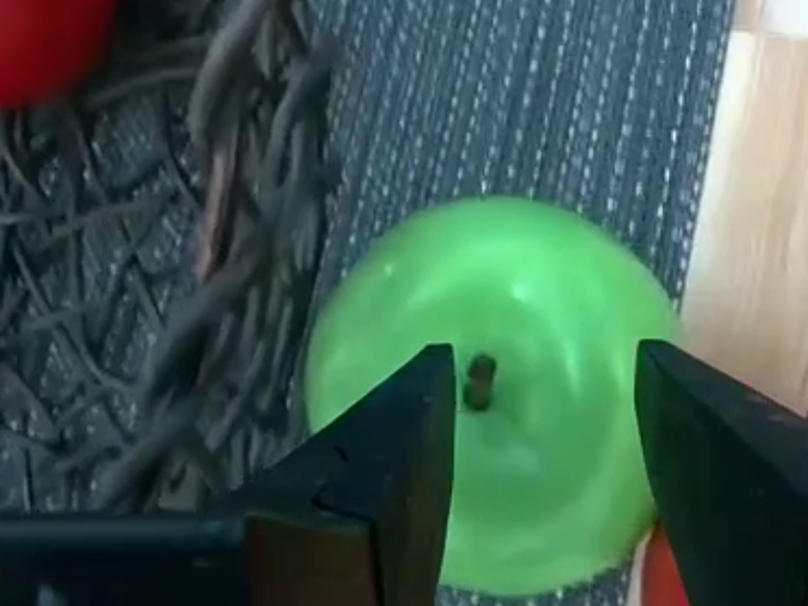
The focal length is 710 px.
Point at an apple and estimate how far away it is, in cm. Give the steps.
Pixel: (498, 279)
Opposite edges: (462, 588), (511, 198)
Size in pixels = sqrt((511 - 462)**2 + (588 - 198)**2) = 393 px
Actual size ~ 7.5 cm
Distance = focal length * actual size / size in pixels = 710 * 7.5 / 393 = 13.5 cm
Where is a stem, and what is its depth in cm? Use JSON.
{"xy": [478, 389], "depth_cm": 12.6}
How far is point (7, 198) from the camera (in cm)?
23.8
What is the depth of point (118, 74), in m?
0.235
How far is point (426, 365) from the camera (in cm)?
9.6
